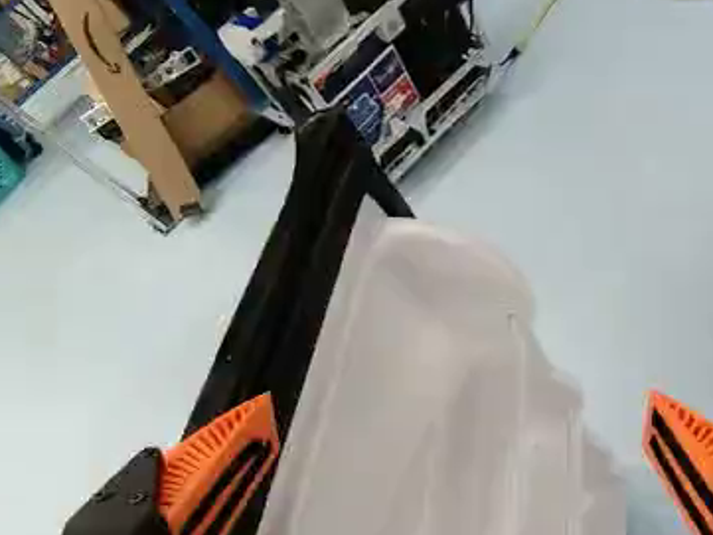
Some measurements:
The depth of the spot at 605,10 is 1.54 m.
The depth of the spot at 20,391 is 2.09 m.
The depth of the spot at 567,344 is 0.94 m.
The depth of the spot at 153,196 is 2.26 m.
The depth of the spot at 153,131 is 1.97 m.
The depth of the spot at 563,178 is 1.21 m.
